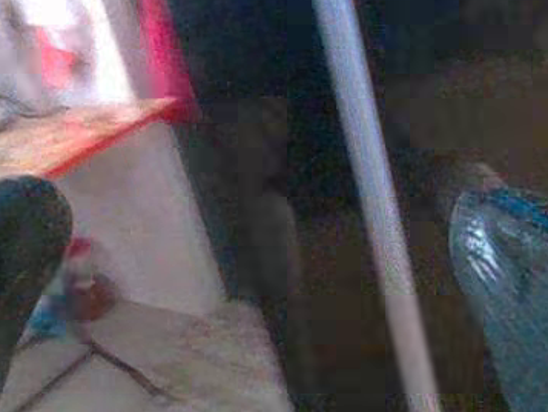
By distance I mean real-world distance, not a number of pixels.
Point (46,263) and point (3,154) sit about 0.951 meters from each other.
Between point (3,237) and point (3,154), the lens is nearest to point (3,237).
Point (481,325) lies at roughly 0.097 meters from the camera.
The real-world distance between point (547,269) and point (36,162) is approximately 0.894 meters.
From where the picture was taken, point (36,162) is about 0.884 meters away.
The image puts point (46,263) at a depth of 0.090 meters.
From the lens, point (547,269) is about 0.080 meters away.
